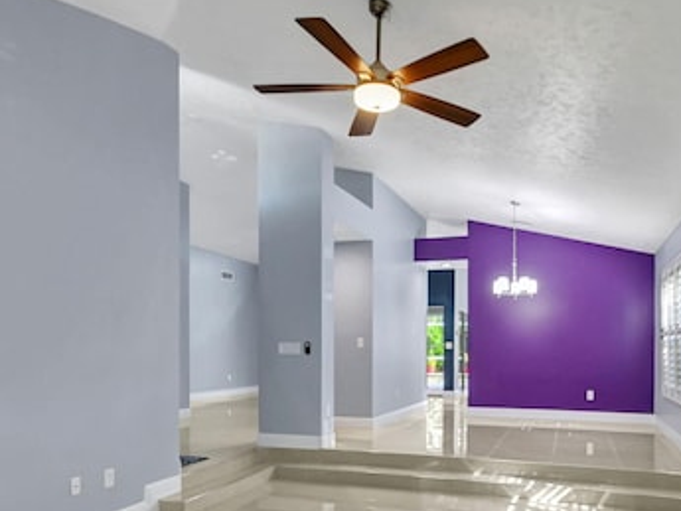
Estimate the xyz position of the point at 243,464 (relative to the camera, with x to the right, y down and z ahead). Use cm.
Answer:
(-96, 216, 606)

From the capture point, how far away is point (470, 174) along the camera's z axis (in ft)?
21.7

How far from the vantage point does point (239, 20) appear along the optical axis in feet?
14.5

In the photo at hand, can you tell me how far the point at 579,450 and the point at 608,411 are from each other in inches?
96.0

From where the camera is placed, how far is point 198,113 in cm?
662

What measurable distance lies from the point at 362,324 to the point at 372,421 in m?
1.33

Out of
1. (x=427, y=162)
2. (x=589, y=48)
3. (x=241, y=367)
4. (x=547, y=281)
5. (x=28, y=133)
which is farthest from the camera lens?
(x=241, y=367)

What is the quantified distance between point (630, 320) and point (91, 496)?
7235 millimetres

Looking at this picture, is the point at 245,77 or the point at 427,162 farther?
the point at 427,162

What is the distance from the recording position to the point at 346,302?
326 inches

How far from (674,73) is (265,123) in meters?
4.52

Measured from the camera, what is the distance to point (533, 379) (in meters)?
8.66

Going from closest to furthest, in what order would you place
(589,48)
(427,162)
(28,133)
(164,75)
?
(589,48), (28,133), (164,75), (427,162)

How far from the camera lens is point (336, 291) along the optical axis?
837 cm

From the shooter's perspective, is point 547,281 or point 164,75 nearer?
point 164,75

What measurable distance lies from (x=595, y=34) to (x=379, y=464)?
453cm

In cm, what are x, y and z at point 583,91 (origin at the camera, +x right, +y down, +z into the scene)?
(159, -106, 376)

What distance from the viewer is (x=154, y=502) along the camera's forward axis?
4862 millimetres

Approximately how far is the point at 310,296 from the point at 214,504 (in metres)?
2.32

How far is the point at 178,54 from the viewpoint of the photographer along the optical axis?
17.5ft

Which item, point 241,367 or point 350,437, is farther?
point 241,367

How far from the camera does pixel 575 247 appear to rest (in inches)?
344

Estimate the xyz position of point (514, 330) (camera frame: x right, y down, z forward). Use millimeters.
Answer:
(2746, 1182, 8884)
